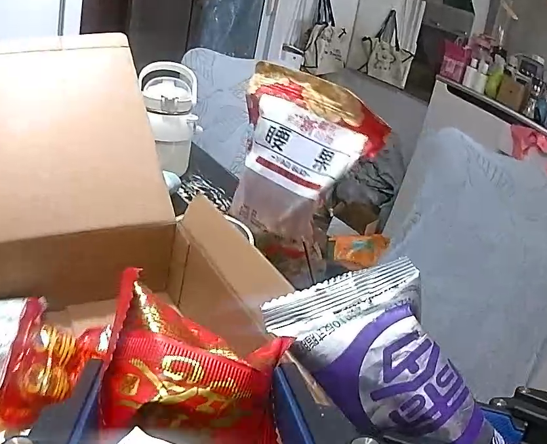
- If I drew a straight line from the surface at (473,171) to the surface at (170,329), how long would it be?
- 76cm
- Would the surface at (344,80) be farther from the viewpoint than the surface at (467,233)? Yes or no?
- Yes
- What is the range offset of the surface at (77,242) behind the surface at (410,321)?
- 19cm
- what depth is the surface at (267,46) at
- 192cm
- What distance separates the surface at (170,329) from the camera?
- 10cm
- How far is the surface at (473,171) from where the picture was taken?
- 72cm
